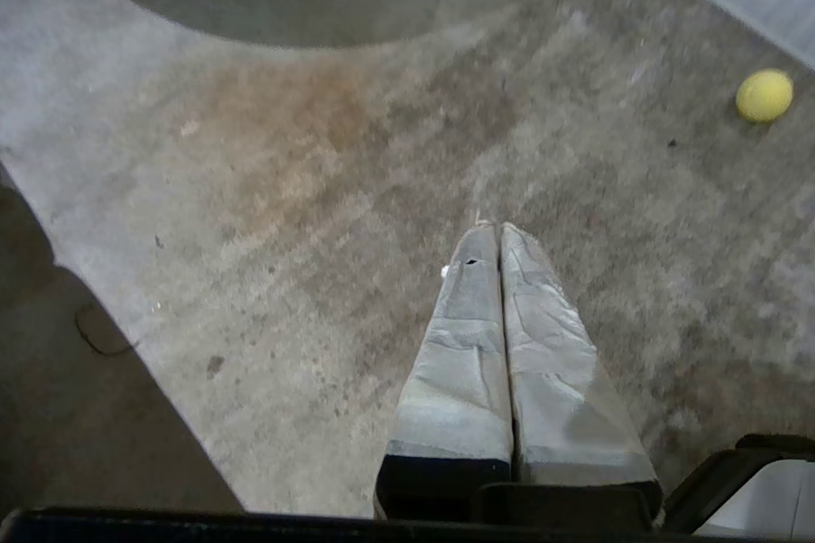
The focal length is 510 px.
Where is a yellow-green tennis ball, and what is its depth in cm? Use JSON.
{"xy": [764, 95], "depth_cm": 66.9}
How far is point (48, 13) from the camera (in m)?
0.799
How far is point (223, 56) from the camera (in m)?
0.770
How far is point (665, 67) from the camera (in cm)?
74.0
